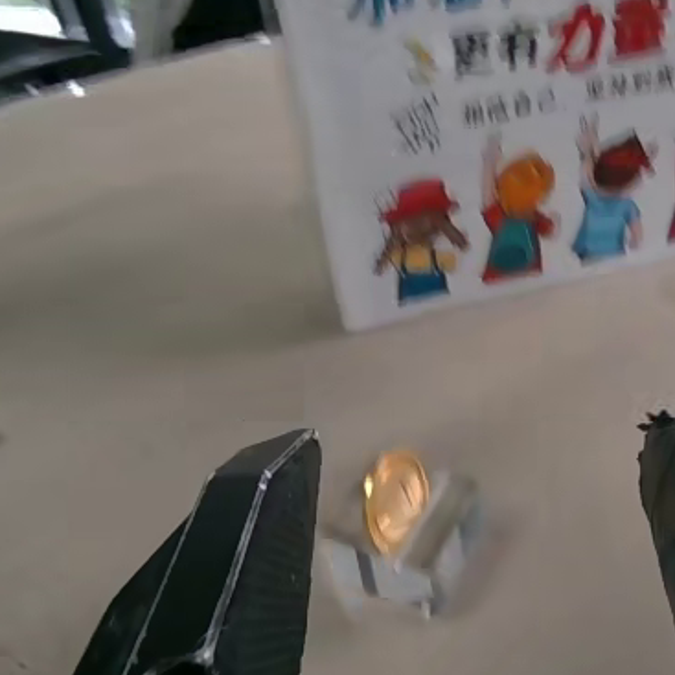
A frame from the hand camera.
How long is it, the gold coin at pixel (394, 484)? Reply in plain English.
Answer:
That's around 0.9 inches.
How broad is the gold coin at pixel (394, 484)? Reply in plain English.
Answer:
About 0.6 inches.
